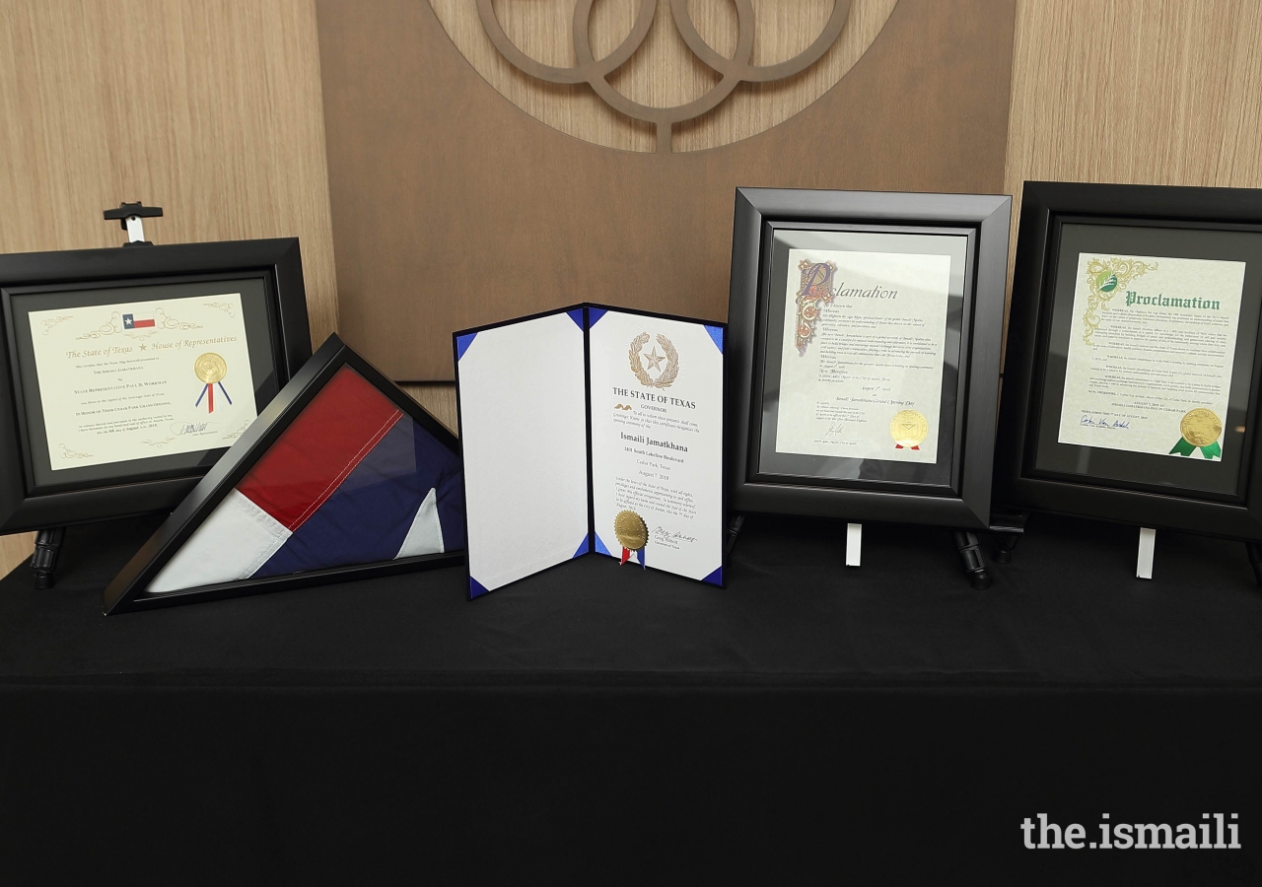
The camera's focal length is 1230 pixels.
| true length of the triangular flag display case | 0.41 metres |
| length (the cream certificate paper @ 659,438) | 0.28 metres |
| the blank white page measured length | 0.28 metres |
